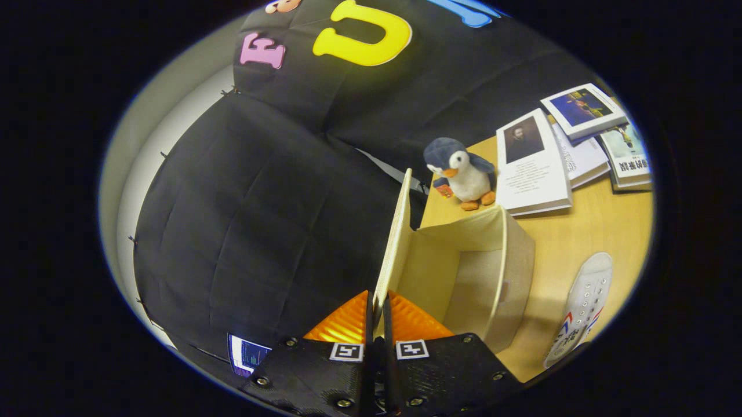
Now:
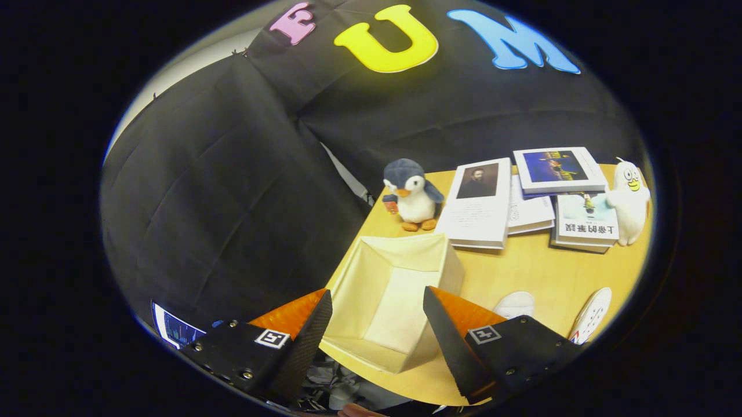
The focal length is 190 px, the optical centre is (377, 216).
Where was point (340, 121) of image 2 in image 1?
[364, 123]
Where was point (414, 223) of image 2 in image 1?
[473, 201]
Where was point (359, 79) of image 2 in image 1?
[360, 78]
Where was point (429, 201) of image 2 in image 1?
[480, 174]
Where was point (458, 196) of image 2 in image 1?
[507, 160]
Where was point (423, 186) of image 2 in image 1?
[468, 160]
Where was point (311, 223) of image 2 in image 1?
[375, 227]
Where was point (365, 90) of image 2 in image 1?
[371, 86]
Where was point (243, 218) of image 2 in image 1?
[306, 238]
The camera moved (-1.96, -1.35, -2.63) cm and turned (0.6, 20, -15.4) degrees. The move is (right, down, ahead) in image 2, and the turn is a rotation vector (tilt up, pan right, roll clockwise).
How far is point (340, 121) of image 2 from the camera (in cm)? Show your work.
Same point in image 1: (364, 123)
Lens distortion: too large to triangulate
Estimated depth ≈ 75.4 cm
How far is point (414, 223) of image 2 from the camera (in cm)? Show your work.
Same point in image 1: (473, 201)
Lens distortion: too large to triangulate
Estimated depth ≈ 56.2 cm
